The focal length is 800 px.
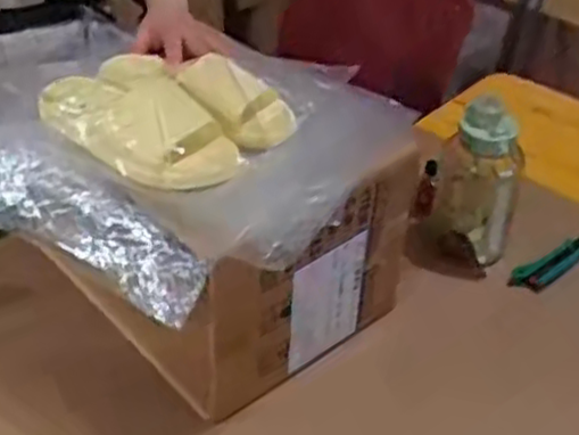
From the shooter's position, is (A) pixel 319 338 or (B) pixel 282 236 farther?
(A) pixel 319 338

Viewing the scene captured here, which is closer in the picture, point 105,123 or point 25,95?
point 105,123

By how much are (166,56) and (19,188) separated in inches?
8.53

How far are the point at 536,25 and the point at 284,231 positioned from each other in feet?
4.526

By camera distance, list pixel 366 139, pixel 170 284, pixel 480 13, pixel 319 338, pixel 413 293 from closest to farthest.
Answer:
pixel 170 284 → pixel 366 139 → pixel 319 338 → pixel 413 293 → pixel 480 13

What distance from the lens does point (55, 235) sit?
75.6 centimetres

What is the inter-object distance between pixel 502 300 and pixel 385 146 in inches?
12.73

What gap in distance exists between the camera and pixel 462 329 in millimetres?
995

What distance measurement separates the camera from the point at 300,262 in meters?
0.753

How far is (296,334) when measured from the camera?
84.4 cm

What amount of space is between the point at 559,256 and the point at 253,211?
443 mm

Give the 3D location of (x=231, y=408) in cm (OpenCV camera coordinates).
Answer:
(-5.7, 18.8, 78.7)

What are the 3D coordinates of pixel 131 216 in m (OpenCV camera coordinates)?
(-0.145, -0.001, 0.736)

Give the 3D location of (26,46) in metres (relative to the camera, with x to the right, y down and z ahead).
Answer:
(-0.302, -0.197, 0.925)

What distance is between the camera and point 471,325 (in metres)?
0.999

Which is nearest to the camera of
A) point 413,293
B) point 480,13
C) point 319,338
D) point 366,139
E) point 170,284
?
point 170,284

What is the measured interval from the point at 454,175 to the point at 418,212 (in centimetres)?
9.1

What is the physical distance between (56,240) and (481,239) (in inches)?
19.72

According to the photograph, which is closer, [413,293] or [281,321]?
[281,321]

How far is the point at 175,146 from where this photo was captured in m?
0.733

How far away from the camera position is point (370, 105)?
79.9cm

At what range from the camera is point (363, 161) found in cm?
76.6

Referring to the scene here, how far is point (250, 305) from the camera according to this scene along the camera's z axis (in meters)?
0.737
